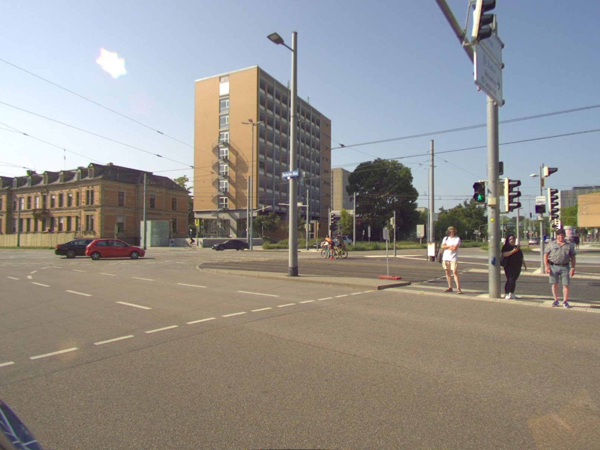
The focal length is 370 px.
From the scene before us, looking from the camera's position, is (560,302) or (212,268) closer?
(560,302)

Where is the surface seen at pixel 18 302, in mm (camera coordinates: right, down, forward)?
(-6239, 1672, 8226)

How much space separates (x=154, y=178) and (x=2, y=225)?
32.4 m

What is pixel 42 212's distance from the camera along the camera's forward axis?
68589mm

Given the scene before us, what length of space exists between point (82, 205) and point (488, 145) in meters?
68.4

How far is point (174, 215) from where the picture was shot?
75662 millimetres

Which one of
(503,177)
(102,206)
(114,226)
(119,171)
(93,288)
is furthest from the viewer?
(119,171)

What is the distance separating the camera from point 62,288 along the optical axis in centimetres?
1055

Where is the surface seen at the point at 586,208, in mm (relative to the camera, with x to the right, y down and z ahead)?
(41318, -2294, 54322)

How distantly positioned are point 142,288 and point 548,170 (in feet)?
55.5

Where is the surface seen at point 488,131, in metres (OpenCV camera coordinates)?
(4.91, -2.37, 9.77)

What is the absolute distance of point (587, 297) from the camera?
33.2ft

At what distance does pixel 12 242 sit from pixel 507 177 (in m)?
76.2

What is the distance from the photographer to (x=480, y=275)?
53.1ft

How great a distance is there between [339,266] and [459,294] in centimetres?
1145

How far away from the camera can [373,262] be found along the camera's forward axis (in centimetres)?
2468

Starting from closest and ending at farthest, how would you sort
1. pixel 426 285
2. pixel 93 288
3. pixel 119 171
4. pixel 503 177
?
pixel 503 177 < pixel 93 288 < pixel 426 285 < pixel 119 171

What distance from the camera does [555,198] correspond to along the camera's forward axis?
16.4 meters

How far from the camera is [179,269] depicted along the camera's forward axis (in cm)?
1937

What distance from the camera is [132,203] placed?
220 feet

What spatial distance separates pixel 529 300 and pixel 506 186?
2784mm

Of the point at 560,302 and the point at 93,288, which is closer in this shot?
the point at 560,302

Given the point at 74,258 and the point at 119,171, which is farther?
the point at 119,171
